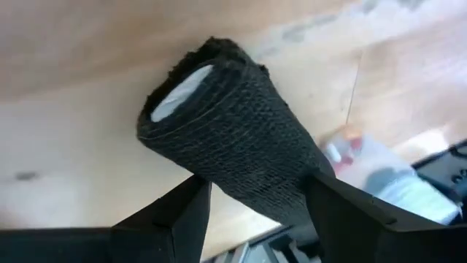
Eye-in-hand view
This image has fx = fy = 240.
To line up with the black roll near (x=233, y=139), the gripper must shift left.
